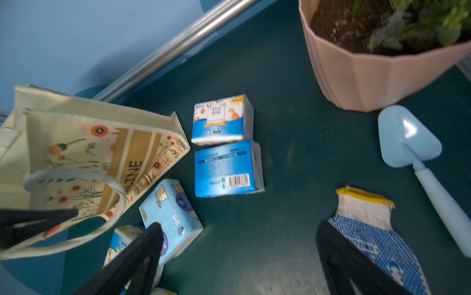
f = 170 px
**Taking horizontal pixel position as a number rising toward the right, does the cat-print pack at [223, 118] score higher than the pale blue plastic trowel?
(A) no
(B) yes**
(A) no

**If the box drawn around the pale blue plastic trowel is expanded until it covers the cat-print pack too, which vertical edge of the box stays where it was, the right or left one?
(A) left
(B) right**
(B) right

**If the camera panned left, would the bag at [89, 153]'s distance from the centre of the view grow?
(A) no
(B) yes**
(A) no

